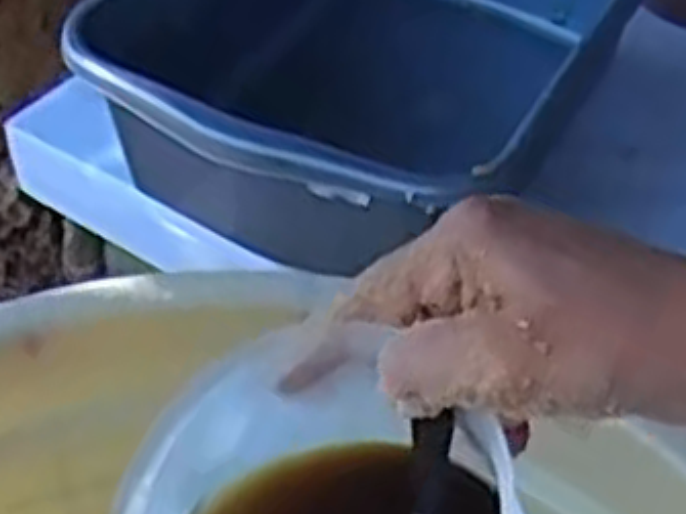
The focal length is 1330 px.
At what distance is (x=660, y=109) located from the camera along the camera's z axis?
793mm

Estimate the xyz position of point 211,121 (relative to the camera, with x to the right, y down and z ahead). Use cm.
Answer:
(-6.1, -6.3, 62.3)

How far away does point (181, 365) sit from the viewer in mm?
625

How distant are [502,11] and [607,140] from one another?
0.139 metres

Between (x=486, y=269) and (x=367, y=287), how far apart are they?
3.9 cm

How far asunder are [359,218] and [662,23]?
0.313 m

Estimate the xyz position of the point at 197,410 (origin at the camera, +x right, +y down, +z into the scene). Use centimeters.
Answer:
(-4.2, 4.4, 39.1)

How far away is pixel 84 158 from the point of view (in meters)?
0.784

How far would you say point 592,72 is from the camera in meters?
0.799

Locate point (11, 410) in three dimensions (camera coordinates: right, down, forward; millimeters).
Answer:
(-152, 70, 621)

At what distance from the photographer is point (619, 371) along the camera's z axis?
13.27 inches

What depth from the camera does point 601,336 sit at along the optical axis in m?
0.340

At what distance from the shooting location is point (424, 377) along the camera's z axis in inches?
13.70

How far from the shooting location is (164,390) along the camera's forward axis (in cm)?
62.6

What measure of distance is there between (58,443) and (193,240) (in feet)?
0.530

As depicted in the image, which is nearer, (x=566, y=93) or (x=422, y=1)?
(x=566, y=93)

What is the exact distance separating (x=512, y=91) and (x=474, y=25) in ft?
0.194

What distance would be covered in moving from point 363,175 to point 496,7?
0.302 metres

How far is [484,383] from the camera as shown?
341 millimetres
